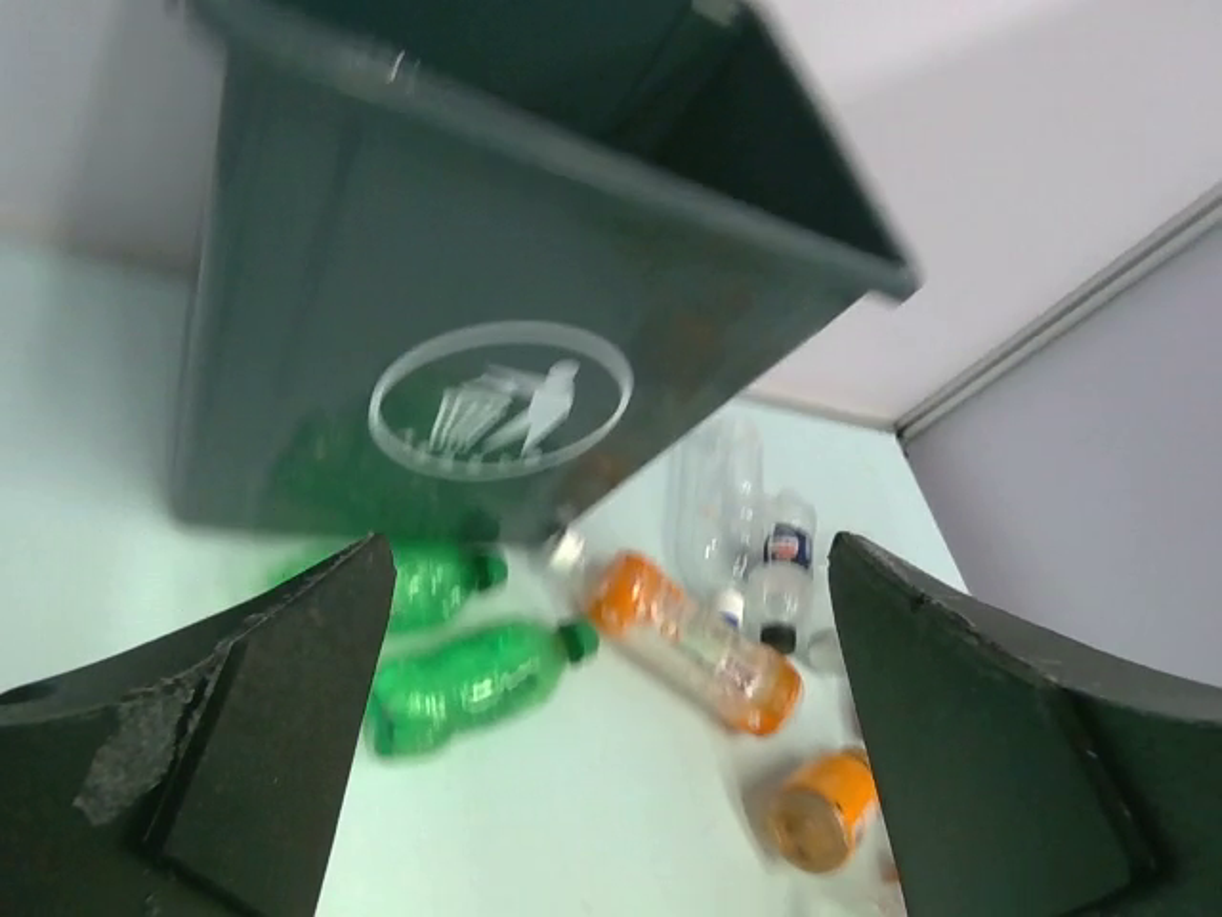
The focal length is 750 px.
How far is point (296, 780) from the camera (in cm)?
10.6
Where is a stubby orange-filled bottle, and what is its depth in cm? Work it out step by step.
Position in the image: (749, 686)
Edge pixels: (574, 559), (788, 715)
Apparent size = sqrt((788 - 574)^2 + (715 - 559)^2) = 265 px
Real size ≈ 19.8 cm
Depth = focal length * real size / apparent size = 750 * 19.8 / 265 = 56.0 cm
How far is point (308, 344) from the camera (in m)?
0.317
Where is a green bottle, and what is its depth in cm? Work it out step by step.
Position in the image: (464, 686)
Edge pixels: (465, 636), (495, 720)
Apparent size = sqrt((495 - 465)^2 + (720 - 636)^2) = 89 px
Real size ≈ 5.4 cm
Depth = focal length * real size / apparent size = 750 * 5.4 / 89 = 45.5 cm
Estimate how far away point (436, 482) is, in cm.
44.5
